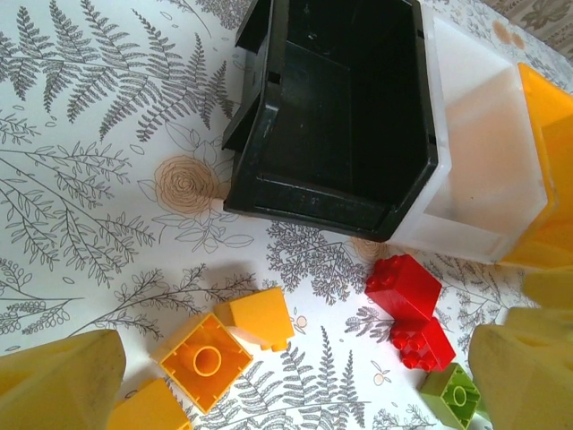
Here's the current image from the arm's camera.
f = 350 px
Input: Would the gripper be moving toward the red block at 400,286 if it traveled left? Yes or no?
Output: No.
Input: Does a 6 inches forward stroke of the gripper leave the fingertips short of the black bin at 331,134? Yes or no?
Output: Yes.
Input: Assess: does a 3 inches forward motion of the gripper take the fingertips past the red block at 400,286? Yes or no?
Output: No.
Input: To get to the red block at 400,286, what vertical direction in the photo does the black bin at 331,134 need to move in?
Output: Down.
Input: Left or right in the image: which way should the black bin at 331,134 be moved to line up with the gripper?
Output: Left.
